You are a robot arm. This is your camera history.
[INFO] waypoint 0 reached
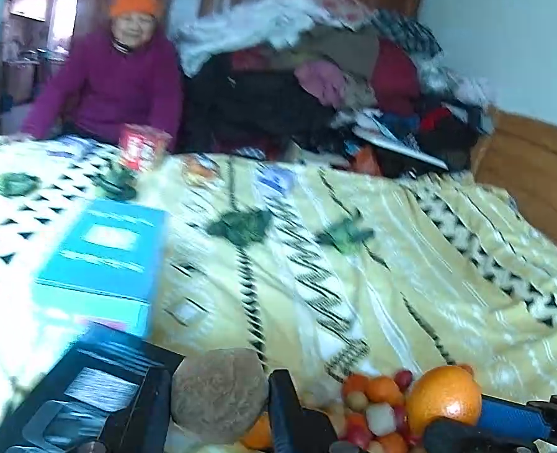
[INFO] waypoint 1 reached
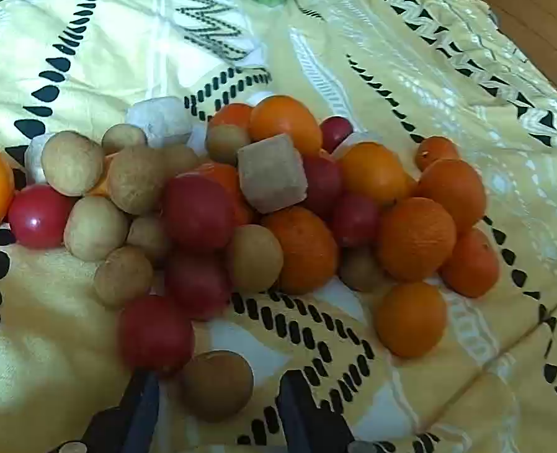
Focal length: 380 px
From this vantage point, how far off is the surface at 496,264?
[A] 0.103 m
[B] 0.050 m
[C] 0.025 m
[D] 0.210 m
D
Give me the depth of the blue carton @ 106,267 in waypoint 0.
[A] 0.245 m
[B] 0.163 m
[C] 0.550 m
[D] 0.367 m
A
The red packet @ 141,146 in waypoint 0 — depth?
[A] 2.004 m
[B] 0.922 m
B
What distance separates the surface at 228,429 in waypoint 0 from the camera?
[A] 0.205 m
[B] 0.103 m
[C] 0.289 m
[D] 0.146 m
B
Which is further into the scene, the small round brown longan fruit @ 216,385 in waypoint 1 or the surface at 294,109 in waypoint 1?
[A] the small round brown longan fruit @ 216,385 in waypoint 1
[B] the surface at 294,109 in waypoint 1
B
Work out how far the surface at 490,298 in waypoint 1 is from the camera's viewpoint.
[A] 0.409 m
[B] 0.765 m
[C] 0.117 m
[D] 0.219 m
D
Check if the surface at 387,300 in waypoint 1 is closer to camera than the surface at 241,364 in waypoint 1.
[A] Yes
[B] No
B
